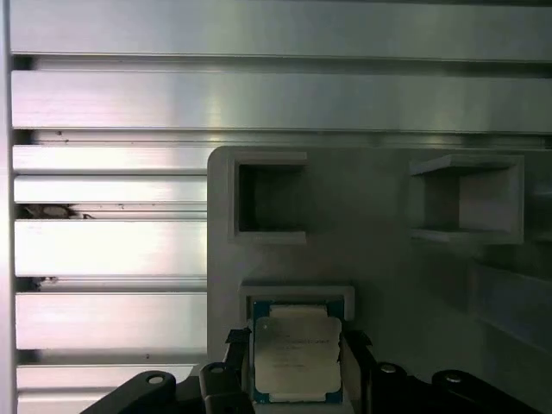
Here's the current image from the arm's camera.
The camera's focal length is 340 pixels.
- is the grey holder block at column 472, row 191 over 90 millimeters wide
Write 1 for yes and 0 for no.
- 0
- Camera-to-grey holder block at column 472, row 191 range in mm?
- 170 millimeters
